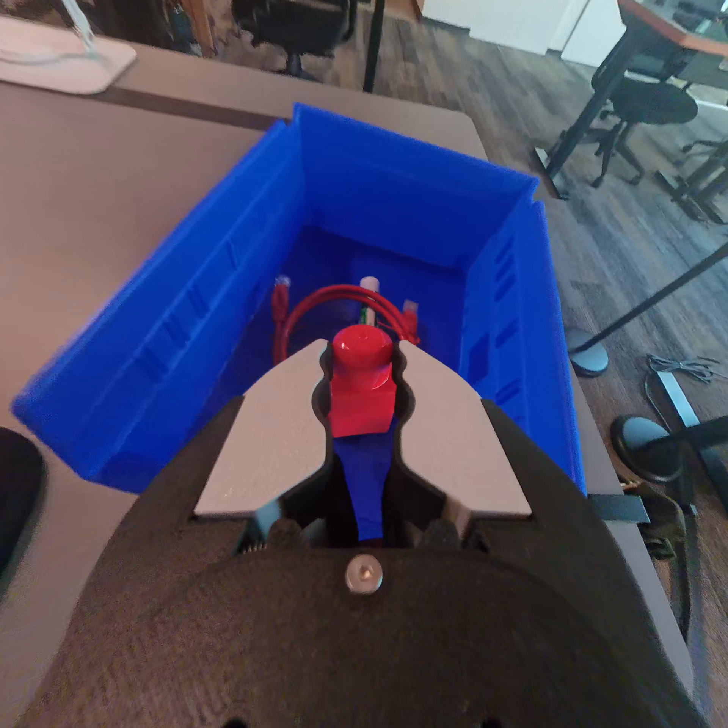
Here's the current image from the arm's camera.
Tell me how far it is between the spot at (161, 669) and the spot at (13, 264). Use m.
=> 0.350
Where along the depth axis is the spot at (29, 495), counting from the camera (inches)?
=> 6.7
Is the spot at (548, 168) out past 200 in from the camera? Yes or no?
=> No
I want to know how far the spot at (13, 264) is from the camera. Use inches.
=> 9.7
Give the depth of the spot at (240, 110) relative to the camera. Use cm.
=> 42.8
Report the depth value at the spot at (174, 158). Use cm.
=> 34.9
